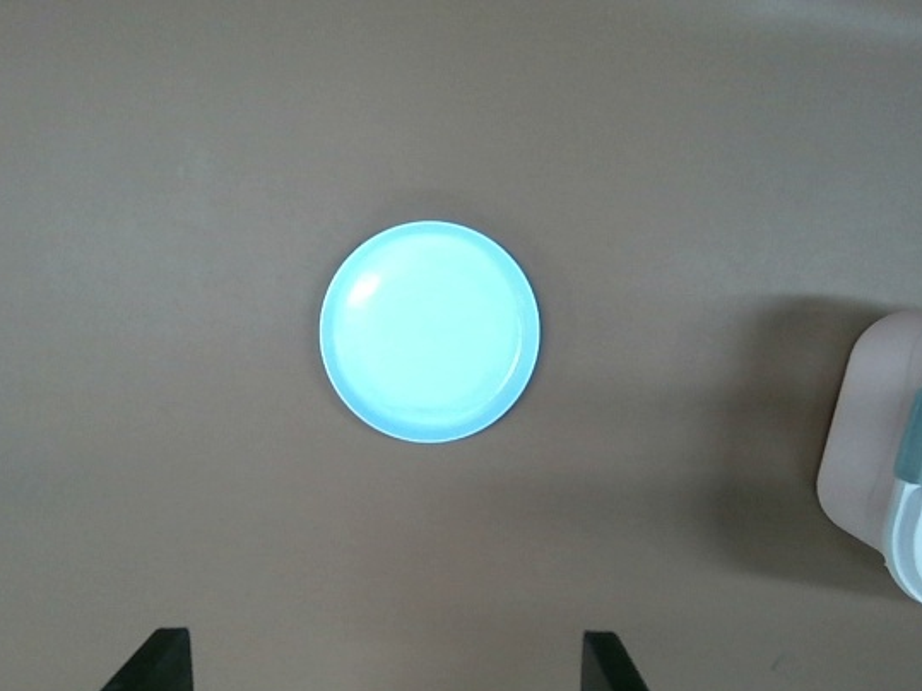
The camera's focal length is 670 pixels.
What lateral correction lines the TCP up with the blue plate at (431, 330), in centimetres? 1.3 centimetres to the right
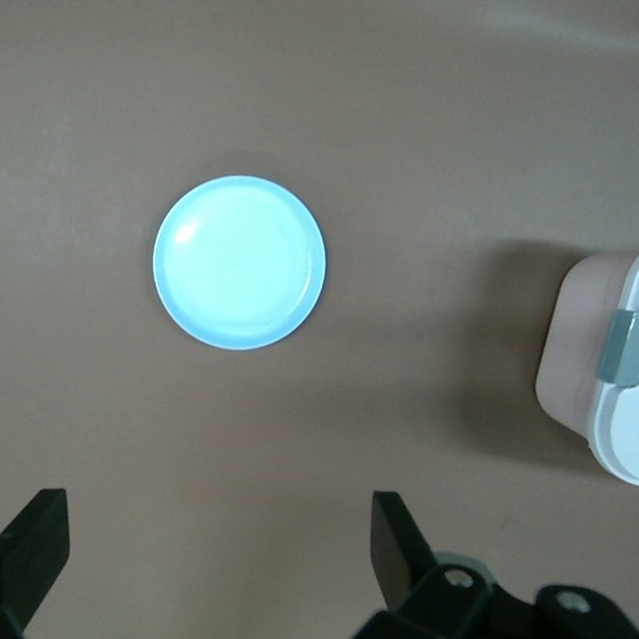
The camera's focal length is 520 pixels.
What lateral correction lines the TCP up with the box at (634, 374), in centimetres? 34.1 centimetres to the right
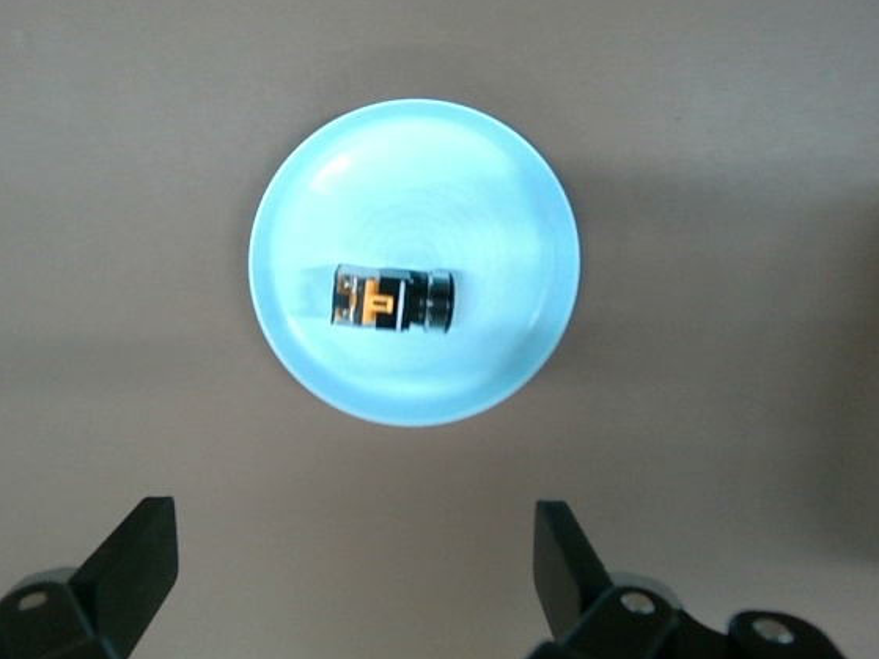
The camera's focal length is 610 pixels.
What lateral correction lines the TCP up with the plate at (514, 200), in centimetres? 7.9 centimetres to the right
